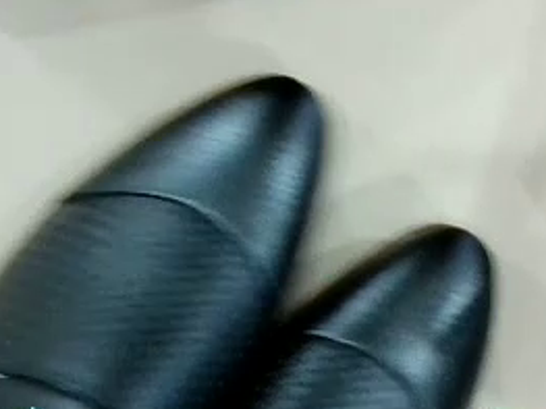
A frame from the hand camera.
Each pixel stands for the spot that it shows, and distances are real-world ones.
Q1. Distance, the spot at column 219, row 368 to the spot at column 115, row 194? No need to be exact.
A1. about 6 centimetres

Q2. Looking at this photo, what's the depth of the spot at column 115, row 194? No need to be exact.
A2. about 24 centimetres

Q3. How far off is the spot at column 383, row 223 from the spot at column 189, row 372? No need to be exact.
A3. about 11 centimetres

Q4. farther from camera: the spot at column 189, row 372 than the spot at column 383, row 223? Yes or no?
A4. no

